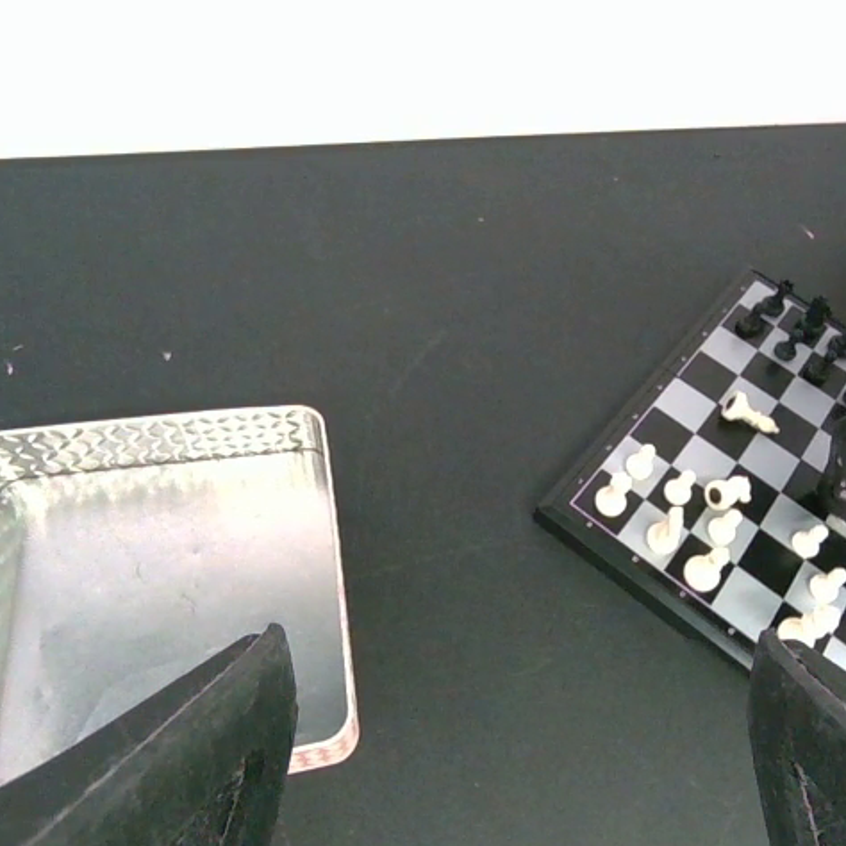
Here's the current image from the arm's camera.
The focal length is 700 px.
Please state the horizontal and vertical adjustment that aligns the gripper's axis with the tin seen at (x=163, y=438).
You'd move 7.6 inches left and 3.6 inches down.
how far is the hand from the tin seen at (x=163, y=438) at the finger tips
That's about 13.1 inches.
